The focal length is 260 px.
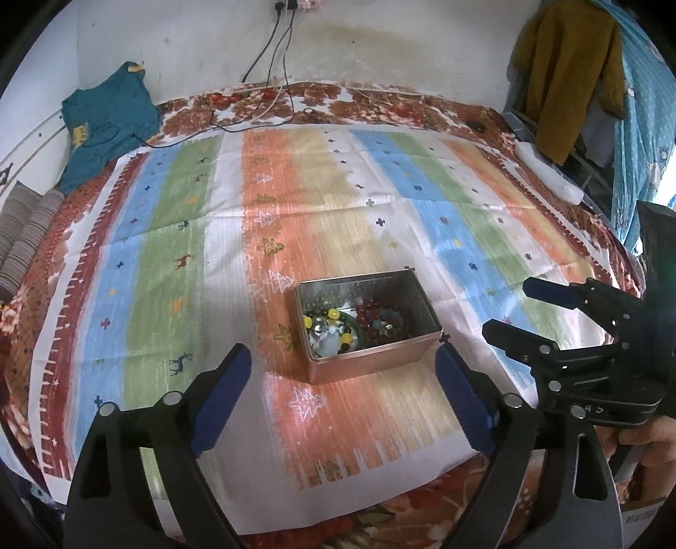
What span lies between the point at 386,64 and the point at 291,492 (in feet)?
4.307

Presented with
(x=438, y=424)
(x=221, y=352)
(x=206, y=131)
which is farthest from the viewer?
(x=206, y=131)

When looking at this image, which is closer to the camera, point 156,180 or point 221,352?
point 221,352

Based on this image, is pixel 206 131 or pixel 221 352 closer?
pixel 221 352

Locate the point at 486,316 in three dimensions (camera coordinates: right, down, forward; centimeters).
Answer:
(21.9, 5.8, 35.1)

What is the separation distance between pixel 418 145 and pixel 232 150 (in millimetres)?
552

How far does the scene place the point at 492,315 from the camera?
0.354 m

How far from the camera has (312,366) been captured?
227 millimetres

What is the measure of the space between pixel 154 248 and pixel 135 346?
17.3 centimetres

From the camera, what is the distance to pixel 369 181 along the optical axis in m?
0.525

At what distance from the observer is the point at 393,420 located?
0.241 m

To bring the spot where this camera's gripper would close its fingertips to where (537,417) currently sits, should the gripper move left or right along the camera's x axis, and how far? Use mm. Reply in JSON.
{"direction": "right", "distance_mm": 63}

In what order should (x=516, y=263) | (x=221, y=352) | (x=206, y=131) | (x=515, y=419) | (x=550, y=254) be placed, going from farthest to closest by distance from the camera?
1. (x=206, y=131)
2. (x=550, y=254)
3. (x=516, y=263)
4. (x=221, y=352)
5. (x=515, y=419)

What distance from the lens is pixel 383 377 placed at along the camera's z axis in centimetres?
27.8

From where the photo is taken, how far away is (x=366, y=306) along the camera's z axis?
32.9 cm

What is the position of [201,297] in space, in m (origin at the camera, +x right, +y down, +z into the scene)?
(-0.185, 0.025, 0.304)

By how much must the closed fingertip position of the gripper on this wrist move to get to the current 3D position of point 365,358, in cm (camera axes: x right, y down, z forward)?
(2.2, 4.2, 10.8)

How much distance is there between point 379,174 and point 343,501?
1.931ft

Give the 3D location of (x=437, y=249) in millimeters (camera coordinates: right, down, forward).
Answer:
(164, -51, 428)

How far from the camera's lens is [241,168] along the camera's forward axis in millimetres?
500

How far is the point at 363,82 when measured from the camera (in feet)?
2.909

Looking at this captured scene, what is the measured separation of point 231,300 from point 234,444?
176 millimetres

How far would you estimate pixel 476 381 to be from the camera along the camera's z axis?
0.082 m

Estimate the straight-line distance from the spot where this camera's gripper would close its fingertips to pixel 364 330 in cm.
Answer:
18.5

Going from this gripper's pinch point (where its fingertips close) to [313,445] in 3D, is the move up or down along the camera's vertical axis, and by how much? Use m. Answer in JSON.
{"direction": "down", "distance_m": 0.130}

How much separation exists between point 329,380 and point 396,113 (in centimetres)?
97.4

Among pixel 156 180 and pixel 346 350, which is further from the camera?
pixel 156 180
